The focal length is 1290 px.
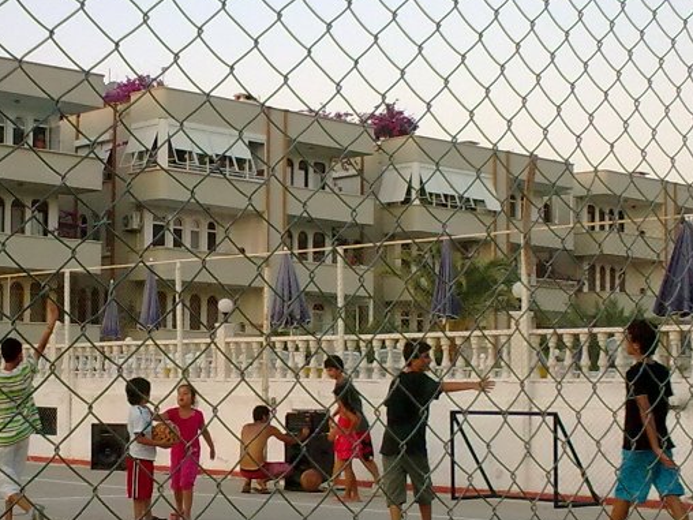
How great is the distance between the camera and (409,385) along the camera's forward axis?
33.2 feet

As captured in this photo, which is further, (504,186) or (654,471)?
(654,471)

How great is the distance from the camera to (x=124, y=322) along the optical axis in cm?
261

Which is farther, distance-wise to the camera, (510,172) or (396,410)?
(396,410)

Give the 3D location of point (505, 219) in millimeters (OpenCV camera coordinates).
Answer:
(364, -93, 3043)

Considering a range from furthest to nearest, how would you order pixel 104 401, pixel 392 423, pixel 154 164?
1. pixel 104 401
2. pixel 392 423
3. pixel 154 164

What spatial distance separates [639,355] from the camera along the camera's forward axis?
23.5ft

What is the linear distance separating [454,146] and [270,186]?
18.4 inches

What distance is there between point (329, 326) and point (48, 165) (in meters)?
1.06

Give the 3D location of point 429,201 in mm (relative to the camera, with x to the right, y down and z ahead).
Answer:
(193, -138, 3103)

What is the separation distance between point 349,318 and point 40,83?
1.50m

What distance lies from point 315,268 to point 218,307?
60.6 inches

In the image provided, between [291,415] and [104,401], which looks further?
[104,401]

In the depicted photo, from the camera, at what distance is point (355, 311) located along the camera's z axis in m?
3.11

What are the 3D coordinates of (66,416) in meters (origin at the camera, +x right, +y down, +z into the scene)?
(-5.32, 2.97, 23.94)

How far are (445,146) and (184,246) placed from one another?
2.06 ft

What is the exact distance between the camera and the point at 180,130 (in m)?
2.25

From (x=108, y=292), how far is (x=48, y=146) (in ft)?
1.05

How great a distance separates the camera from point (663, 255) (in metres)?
4.01

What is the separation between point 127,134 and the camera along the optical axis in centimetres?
255

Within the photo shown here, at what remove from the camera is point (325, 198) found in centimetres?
298

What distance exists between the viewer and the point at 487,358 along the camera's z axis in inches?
756

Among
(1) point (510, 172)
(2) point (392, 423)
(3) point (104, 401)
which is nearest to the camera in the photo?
(1) point (510, 172)
